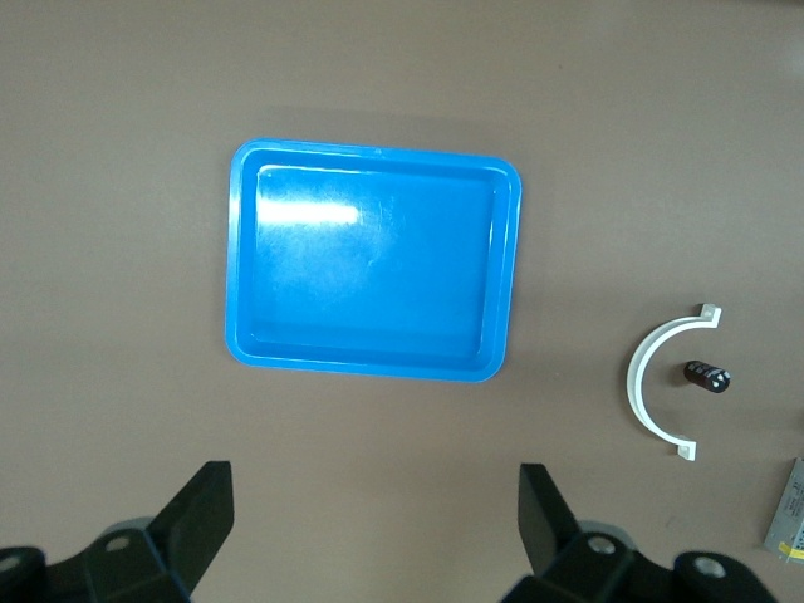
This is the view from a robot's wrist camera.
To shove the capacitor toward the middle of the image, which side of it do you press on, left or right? Right
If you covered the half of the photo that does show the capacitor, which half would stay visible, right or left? Left
